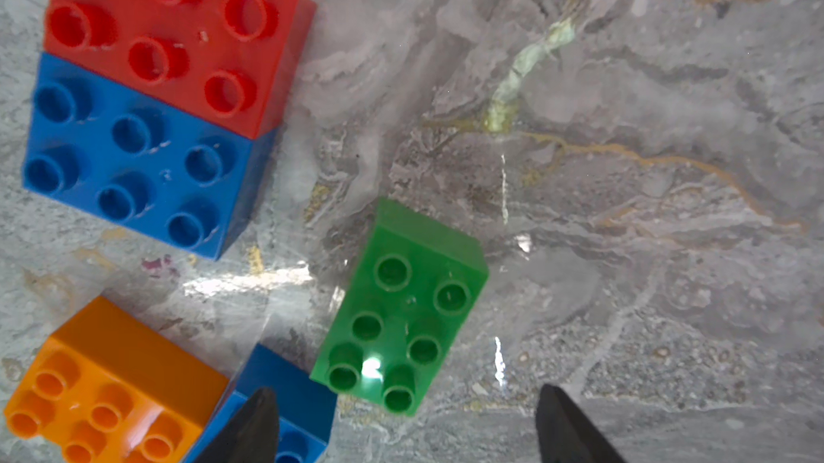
[request] To get closer to the blue brick at (128, 159), which way should the gripper slide sideways in the camera's view, right or left?
[reply] left
[request] Would it be a mistake to describe the small green brick at (421, 275) as being to the right of the blue brick at (128, 159) in this photo?
[reply] no
[request] If the screen darkens row by row starting at the bottom, which of the small green brick at (421, 275) or the blue brick at (128, 159) goes dark first?
[reply] the small green brick
